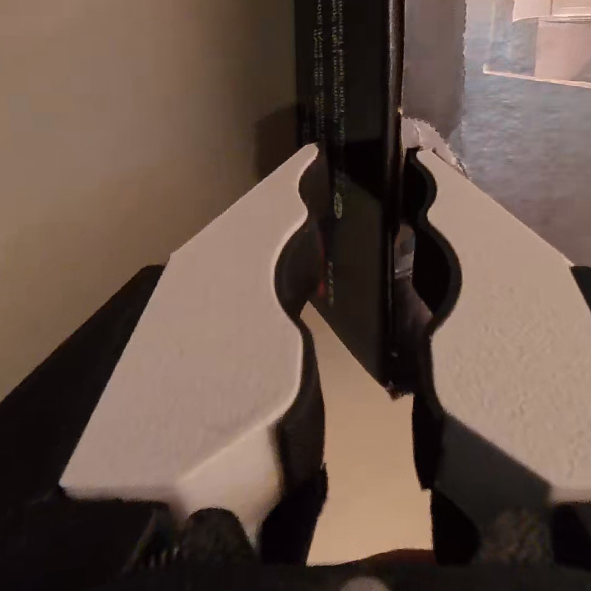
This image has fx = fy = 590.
### How far is point 362,276 from me, looking through this camera? Reply in plain English.
14.1cm.

### Is point 217,240 more in the foreground than point 342,395? True or false?
true

### When you look at this picture and think about how far things are from the camera, which would you say is nearer, point 248,332 or point 63,20? Reply in plain English.
Point 248,332, I think.

### How far off is point 362,276 from point 248,332? Reply in plain English.
Just about 6.1cm.

### Is point 158,427 at a shallower depth than point 497,191? True or false?
true

### Could you tell me how far apart point 63,20 and point 342,395 really are? Reply in plain English.
14.6cm

